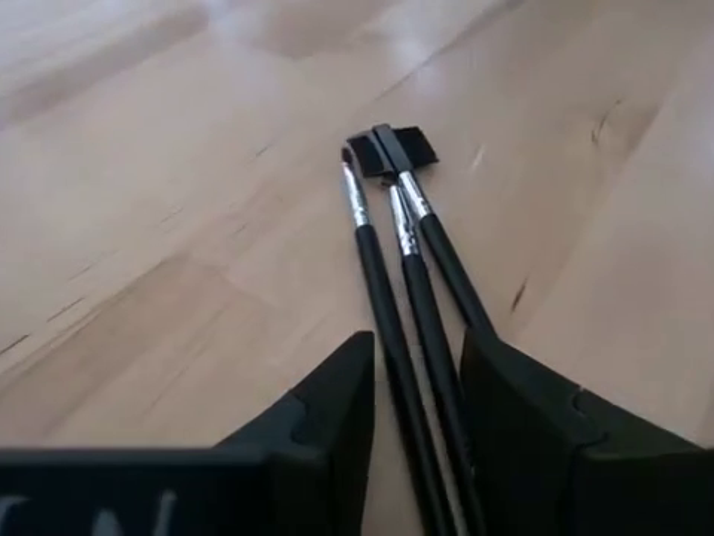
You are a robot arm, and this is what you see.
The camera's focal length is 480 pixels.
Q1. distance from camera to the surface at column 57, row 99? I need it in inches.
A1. The camera is 7.0 inches from the surface at column 57, row 99.

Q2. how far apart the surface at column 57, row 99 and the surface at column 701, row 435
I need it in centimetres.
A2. Roughly 22.1 centimetres in a straight line.

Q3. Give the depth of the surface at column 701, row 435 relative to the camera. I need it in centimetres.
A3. The camera is 9.6 centimetres from the surface at column 701, row 435.

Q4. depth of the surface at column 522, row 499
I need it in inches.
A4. Estimated at 2.9 inches.

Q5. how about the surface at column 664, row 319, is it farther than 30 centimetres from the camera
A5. no

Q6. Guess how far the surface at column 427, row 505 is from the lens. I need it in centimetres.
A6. The depth is 9.2 centimetres.

